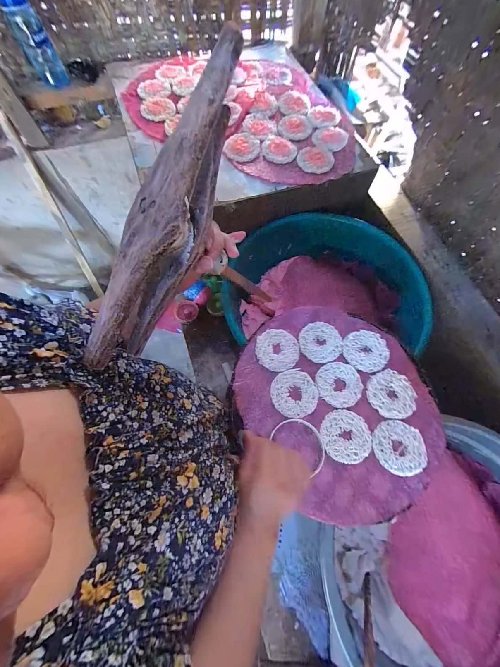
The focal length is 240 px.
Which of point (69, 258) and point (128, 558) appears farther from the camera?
point (69, 258)

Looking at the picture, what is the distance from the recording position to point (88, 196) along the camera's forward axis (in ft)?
3.661

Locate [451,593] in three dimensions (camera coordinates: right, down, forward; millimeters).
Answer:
(340, 439, 388)

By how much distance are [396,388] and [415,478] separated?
5.51 inches

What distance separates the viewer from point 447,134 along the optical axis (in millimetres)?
599

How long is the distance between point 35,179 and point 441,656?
5.417 feet

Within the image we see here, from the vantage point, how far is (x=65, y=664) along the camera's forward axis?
134 mm

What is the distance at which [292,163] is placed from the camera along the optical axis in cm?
56.5

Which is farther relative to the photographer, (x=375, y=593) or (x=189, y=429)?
(x=375, y=593)

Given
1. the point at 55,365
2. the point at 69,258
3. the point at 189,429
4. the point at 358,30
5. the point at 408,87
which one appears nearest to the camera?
the point at 55,365

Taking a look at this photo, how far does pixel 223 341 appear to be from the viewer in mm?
642

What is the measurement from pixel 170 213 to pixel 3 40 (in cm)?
119.3

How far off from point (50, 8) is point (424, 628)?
172.5 centimetres

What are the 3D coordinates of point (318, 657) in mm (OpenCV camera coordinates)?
(120, 571, 402)

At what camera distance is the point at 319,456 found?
14.78 inches

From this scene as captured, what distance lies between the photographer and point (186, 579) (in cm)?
20.4

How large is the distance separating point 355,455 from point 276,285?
1.402 ft

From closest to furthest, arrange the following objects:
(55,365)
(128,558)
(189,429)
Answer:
1. (128,558)
2. (55,365)
3. (189,429)

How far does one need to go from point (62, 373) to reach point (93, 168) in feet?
3.680

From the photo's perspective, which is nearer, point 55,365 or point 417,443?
point 55,365

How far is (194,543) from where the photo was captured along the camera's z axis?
0.742ft

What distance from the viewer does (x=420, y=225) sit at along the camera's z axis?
0.689m

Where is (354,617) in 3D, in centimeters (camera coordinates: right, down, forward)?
(17.6, 47.8, 38.7)
